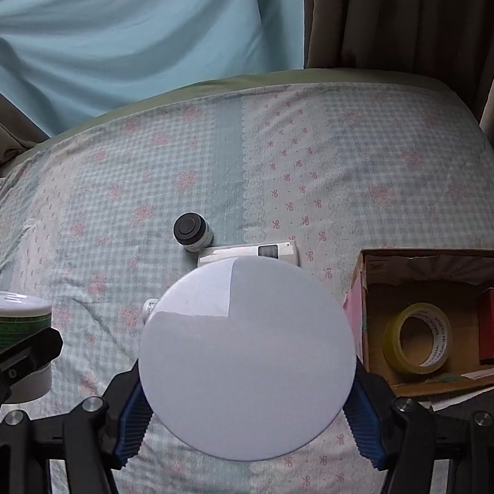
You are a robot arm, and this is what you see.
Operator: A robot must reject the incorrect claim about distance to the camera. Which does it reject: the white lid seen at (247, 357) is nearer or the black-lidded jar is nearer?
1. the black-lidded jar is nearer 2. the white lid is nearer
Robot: 1.
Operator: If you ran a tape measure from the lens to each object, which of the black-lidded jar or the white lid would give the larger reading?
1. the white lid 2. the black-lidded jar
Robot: 2.
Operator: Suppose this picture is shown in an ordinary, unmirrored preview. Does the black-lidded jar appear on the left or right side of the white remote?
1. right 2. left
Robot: 2.
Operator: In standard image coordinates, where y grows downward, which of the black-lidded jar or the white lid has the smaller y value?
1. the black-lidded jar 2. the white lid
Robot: 1.
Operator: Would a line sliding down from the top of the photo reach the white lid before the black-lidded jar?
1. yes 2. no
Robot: 2.
